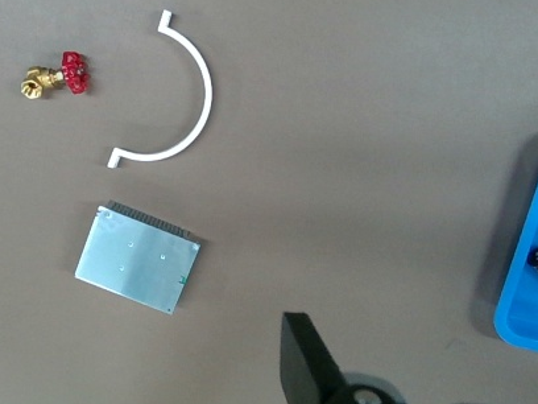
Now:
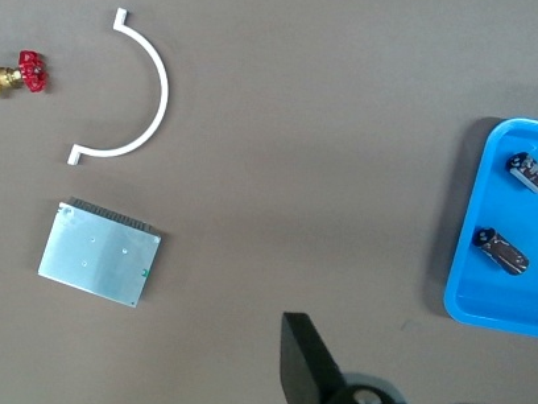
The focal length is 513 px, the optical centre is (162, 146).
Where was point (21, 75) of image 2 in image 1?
[64, 77]
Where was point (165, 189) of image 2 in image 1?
[205, 195]
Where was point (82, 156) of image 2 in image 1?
[122, 159]
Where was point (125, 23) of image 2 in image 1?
[170, 25]
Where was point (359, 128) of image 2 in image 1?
[409, 139]
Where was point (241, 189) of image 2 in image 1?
[284, 198]
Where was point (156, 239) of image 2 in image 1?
[195, 246]
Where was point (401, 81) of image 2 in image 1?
[456, 90]
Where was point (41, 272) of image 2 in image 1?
[78, 275]
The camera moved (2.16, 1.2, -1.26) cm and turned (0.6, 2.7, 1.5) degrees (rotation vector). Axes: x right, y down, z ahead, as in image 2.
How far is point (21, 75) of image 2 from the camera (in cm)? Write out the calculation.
In image 1: (64, 77)
Lens distortion: small
With the camera's turn undone = (64, 77) rotated by (-0.6, -2.7, -1.5) degrees = (37, 85)
Parallax in x = 37 - 21 = 16 px
Pixels from centre = 37 - 162 = -125 px
Depth = (focal length × move right - pixels from centre × move ahead) / parallax = (513 × 2.16 - (-125) × (-1.26)) / 16 = (1108.08 - 157.5) / 16 = 950.58 / 16 = 59.4 cm
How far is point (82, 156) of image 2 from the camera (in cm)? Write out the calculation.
In image 1: (122, 159)
Lens distortion: small
With the camera's turn undone = (122, 159) rotated by (-0.6, -2.7, -1.5) degrees = (98, 166)
Parallax in x = 98 - 82 = 16 px
Pixels from centre = 98 - 162 = -64 px
Depth = (focal length × move right - pixels from centre × move ahead) / parallax = (513 × 2.16 - (-64) × (-1.26)) / 16 = (1108.08 - 80.64) / 16 = 1027.44 / 16 = 64.2 cm
